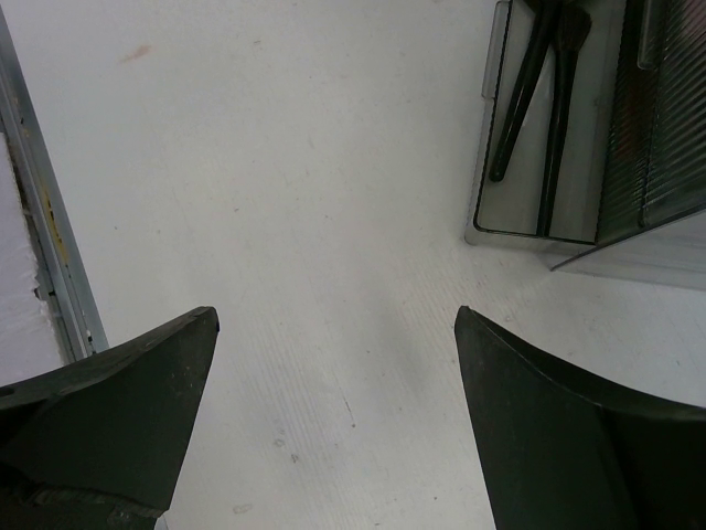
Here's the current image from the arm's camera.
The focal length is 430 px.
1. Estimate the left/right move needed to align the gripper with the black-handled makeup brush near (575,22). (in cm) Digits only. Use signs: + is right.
16.9
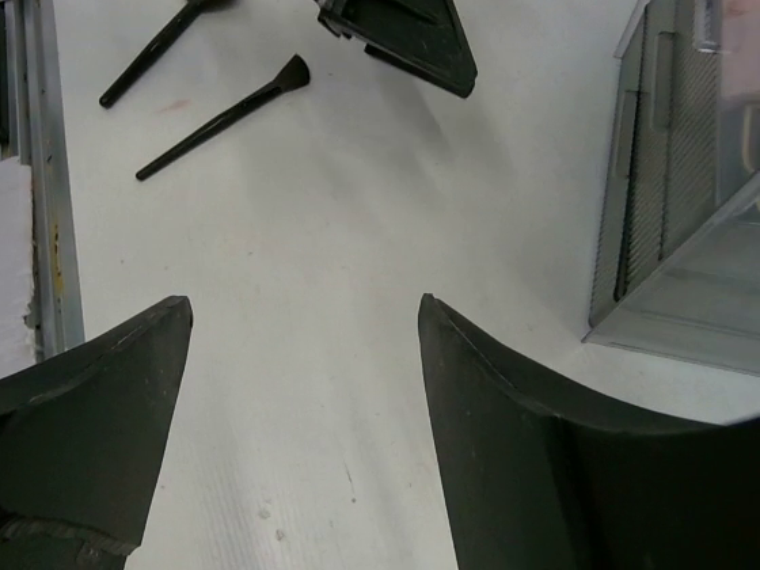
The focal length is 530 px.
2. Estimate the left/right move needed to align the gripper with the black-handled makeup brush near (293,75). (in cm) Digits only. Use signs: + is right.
-2.4
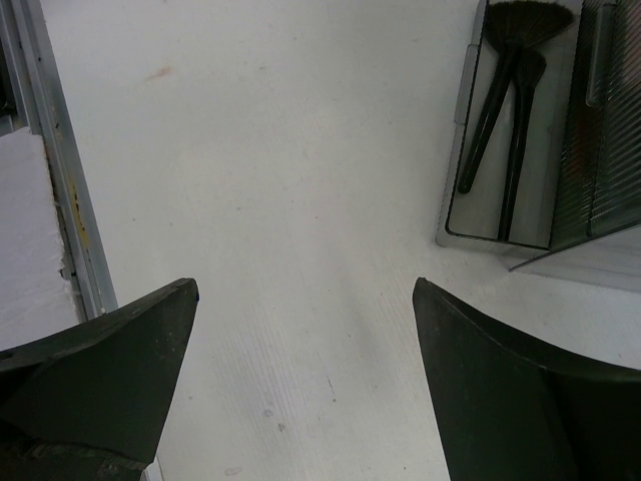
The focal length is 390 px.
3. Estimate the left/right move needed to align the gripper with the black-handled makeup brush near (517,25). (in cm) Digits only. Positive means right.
17.9
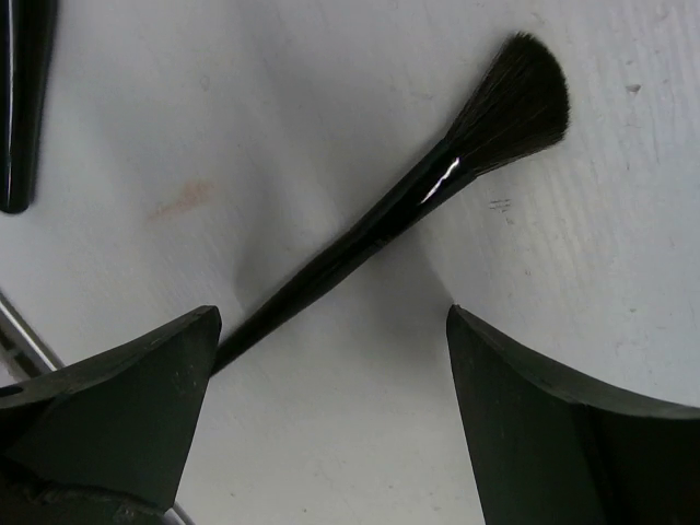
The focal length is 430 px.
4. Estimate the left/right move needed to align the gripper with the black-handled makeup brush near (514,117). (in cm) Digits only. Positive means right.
5.0
